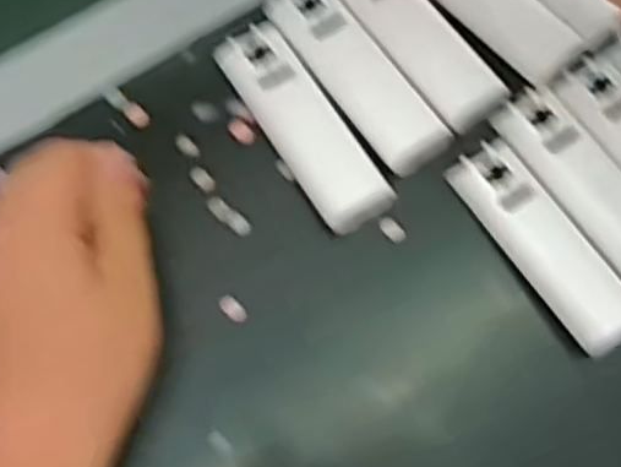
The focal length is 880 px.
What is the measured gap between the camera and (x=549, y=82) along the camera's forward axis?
16.85 inches

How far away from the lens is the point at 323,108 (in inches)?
16.46

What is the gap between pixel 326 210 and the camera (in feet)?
1.314

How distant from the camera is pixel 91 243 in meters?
0.339

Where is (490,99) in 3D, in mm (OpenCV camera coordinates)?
(85, -63, 418)

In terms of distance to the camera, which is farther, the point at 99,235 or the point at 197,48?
the point at 197,48

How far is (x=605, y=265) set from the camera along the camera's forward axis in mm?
397

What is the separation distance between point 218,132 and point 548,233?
161mm

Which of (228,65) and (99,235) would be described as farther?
(228,65)

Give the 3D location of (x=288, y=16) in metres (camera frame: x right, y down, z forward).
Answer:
(-0.011, -0.105, 0.429)

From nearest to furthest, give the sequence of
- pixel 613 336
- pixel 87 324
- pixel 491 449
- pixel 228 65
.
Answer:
1. pixel 87 324
2. pixel 613 336
3. pixel 228 65
4. pixel 491 449

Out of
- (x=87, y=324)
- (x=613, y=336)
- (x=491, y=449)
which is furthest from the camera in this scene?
(x=491, y=449)

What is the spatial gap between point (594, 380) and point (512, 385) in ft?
0.227

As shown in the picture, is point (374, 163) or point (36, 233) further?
point (374, 163)

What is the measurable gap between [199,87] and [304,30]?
0.058 metres

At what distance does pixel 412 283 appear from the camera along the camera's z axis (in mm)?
771

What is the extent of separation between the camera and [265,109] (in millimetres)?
415

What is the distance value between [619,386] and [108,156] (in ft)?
1.790

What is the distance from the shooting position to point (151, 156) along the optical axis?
0.417 metres

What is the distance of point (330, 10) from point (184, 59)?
0.245 ft

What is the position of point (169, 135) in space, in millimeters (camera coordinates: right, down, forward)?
(-67, -47, 420)

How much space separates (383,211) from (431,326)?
0.387m

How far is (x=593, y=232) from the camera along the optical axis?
40.3cm
